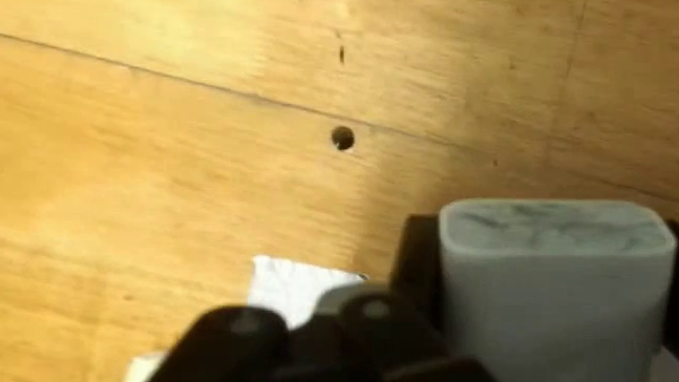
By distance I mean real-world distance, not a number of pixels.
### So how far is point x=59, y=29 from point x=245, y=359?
27.5 centimeters

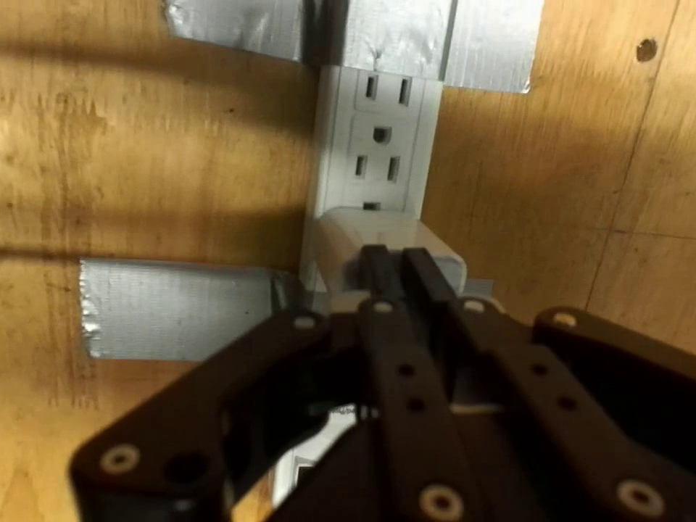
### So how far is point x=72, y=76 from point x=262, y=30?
7.6 centimeters

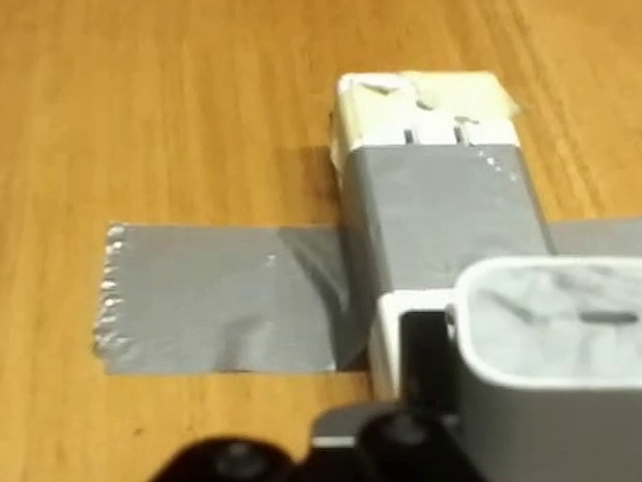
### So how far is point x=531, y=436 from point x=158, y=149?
18.0 centimeters

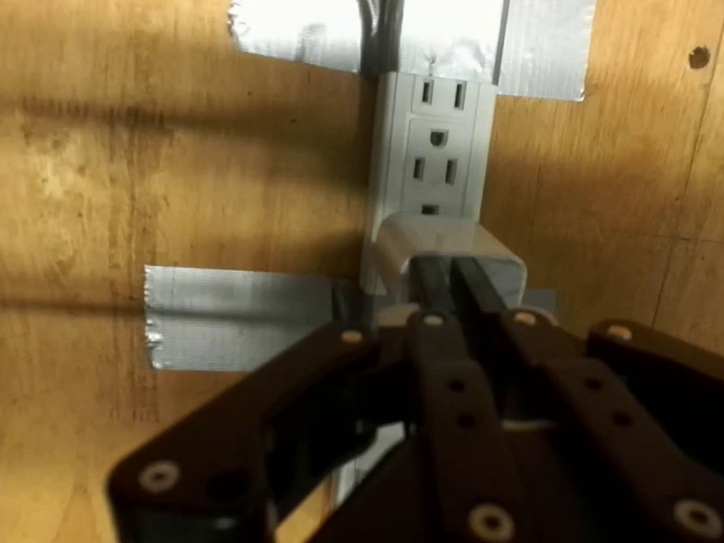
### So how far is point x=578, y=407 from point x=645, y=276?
21.1 centimeters

